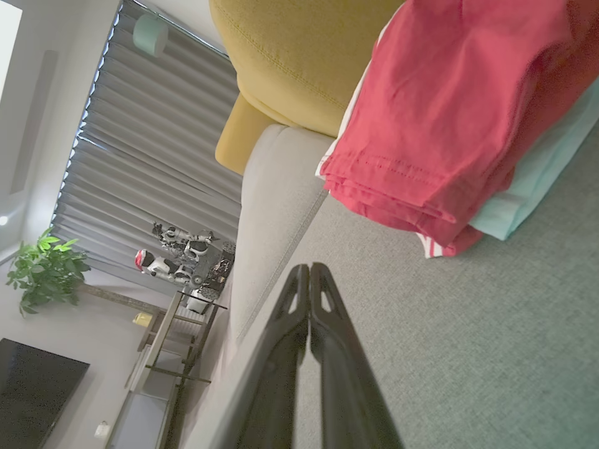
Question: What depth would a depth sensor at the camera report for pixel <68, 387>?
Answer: Maybe 2.37 m.

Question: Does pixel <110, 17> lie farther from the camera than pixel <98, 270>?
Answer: No.

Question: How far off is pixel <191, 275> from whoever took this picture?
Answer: It's about 3.58 m away.

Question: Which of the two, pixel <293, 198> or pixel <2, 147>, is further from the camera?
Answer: Pixel <2, 147> is further.

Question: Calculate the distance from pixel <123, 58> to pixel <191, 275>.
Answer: Just about 2.42 m.

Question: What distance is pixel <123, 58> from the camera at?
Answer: About 3.35 m from the camera.

